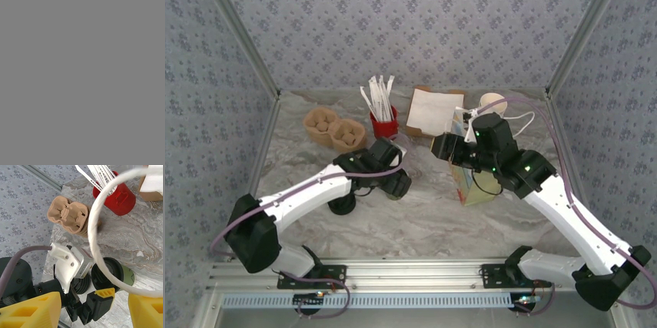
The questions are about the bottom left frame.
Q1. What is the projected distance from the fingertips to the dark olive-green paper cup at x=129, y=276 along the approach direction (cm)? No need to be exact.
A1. The forward distance from the fingertips along the approach axis to the dark olive-green paper cup at x=129, y=276 is 21cm.

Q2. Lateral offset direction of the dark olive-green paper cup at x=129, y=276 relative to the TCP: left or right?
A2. The dark olive-green paper cup at x=129, y=276 lies to the gripper's right.

